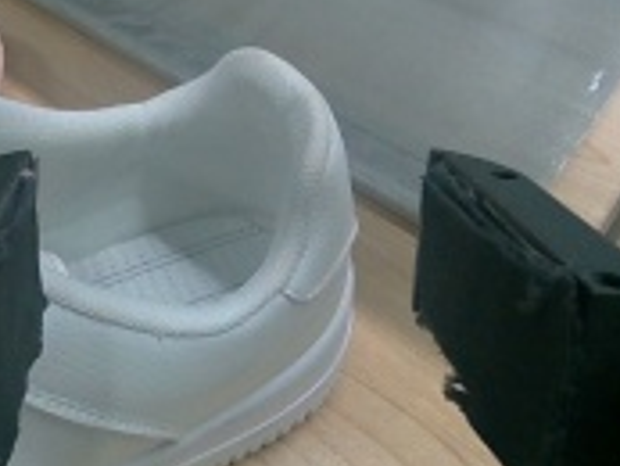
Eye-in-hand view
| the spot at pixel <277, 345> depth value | 0.194 m |
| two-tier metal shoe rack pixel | Not found |
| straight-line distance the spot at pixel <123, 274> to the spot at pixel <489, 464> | 0.121 m |
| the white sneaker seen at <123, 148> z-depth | 0.213 m |
